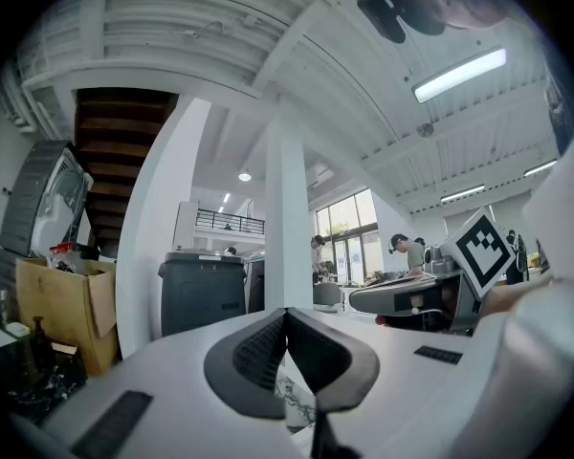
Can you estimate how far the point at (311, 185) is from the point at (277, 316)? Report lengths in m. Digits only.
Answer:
6.75
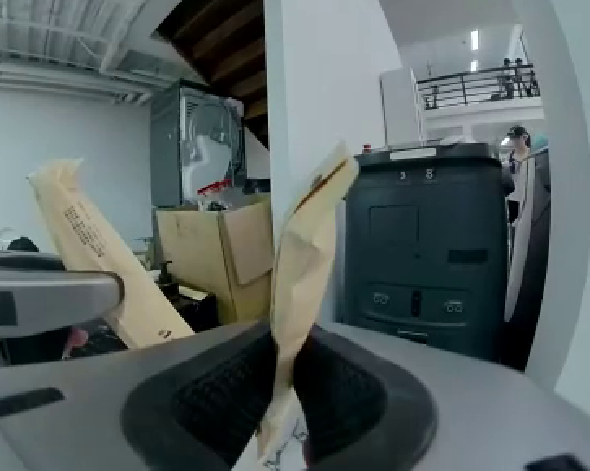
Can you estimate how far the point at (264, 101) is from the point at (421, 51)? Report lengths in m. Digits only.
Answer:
4.68
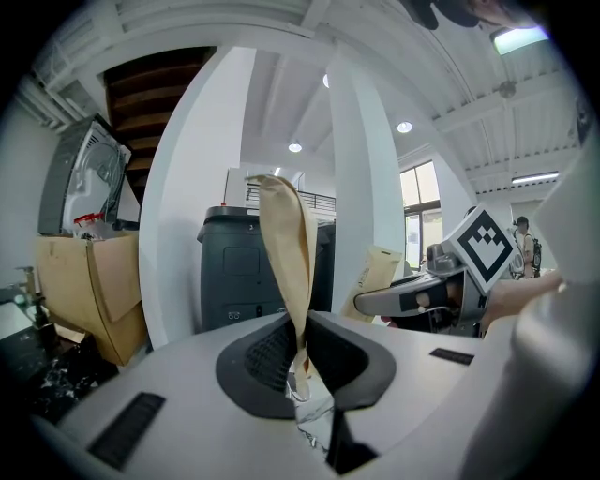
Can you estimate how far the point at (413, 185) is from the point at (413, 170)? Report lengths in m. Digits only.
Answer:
0.65
